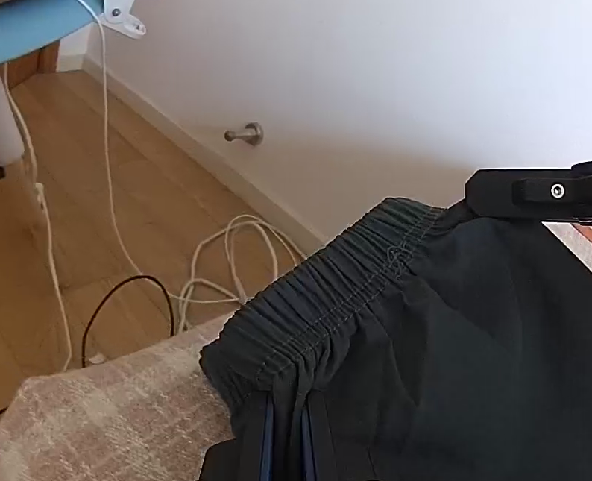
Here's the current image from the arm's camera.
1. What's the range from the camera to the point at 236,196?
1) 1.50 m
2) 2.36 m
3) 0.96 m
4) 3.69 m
3) 0.96 m
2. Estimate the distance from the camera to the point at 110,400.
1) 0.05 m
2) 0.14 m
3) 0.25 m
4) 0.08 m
2) 0.14 m
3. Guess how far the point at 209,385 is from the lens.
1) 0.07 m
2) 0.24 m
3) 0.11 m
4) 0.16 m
4) 0.16 m
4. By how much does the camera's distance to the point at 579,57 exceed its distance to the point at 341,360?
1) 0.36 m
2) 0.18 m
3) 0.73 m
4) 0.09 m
1) 0.36 m
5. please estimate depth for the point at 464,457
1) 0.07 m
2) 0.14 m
2) 0.14 m
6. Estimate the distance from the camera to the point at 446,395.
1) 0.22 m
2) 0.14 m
2) 0.14 m
